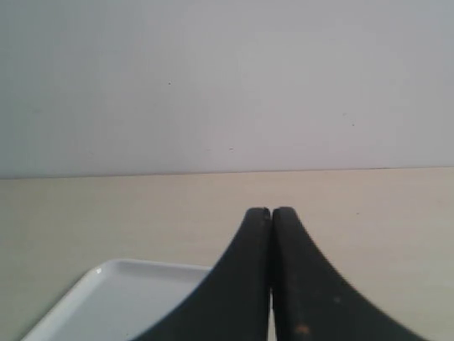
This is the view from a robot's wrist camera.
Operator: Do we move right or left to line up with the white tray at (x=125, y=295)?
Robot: left
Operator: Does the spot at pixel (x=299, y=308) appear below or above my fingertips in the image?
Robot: below
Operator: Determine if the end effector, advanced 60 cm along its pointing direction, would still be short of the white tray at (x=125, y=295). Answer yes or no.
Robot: no
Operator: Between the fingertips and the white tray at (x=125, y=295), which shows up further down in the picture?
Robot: the white tray at (x=125, y=295)
